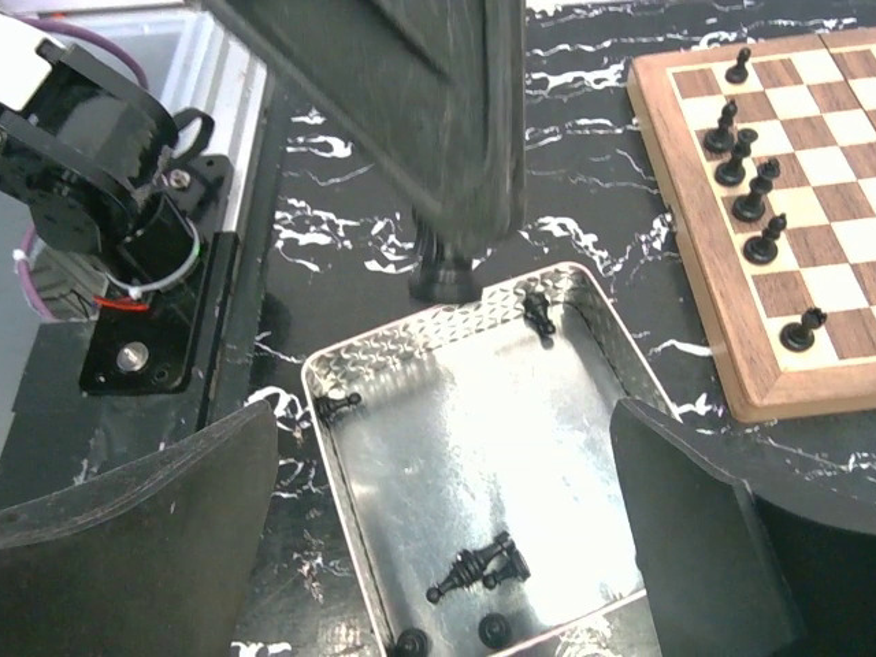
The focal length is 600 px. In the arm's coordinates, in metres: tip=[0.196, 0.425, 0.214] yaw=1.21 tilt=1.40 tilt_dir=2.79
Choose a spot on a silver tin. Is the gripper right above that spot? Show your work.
Silver tin: pixel (345, 370)
Spot straight below the gripper: (465, 549)
Gap right in the picture ≈ -0.067 m
Gap up in the picture ≈ 0.099 m
Picture right, in the arm's axes = (cos(yaw), sin(yaw)) = (cos(1.21), sin(1.21)) = (0.353, 0.936)
Picture up, in the arm's axes = (-sin(yaw), cos(yaw)) = (-0.936, 0.353)
Move = gap right × picture right + gap up × picture up = -0.067 × (0.353, 0.936) + 0.099 × (-0.936, 0.353) = (-0.116, -0.028) m
New position = tip + move = (0.196, 0.425) + (-0.116, -0.028) = (0.080, 0.397) m
Distance to move = √((-0.116)² + (-0.028)²) = 0.119 m
Lined up (within 0.02 m)? 0.119 ≥ 0.02, so no
